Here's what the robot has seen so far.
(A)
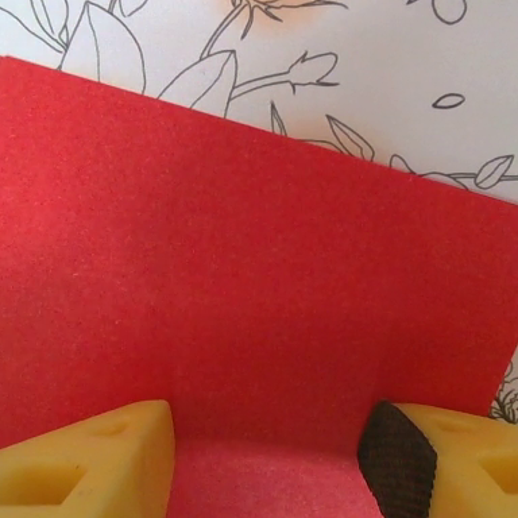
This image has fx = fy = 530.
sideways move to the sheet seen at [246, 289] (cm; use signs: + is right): -0.6
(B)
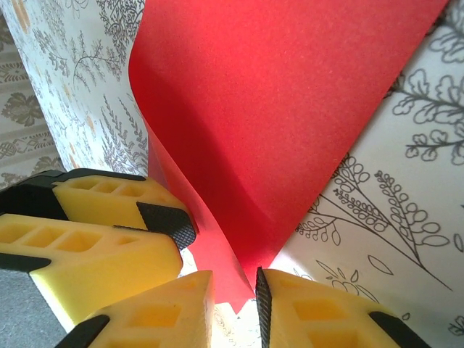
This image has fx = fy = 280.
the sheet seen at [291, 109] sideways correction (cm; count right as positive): 1.4
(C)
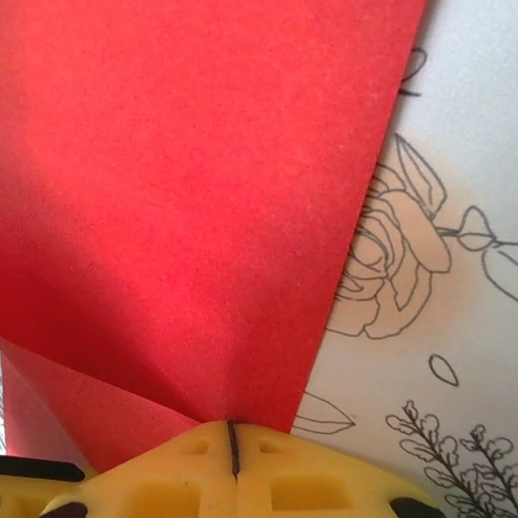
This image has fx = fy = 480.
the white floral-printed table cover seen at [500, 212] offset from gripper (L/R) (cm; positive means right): 2.8
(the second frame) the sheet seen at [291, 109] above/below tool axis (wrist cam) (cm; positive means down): -5.6
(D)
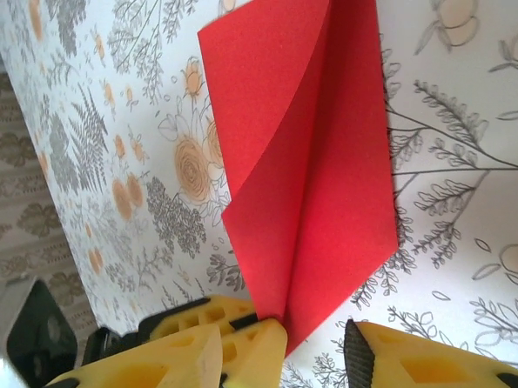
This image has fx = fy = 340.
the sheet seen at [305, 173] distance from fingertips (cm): 6.5
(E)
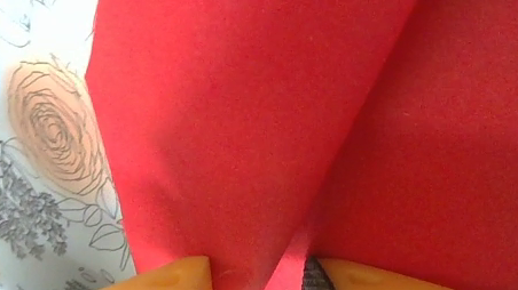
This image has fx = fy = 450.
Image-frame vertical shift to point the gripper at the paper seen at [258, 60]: up
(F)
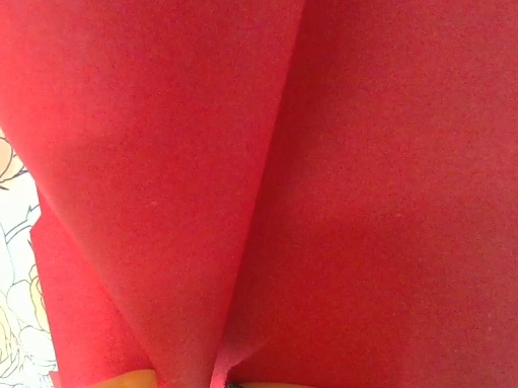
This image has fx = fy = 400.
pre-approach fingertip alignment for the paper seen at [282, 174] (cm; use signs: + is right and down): [1.2, -5.3]
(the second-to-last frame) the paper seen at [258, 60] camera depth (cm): 7.2
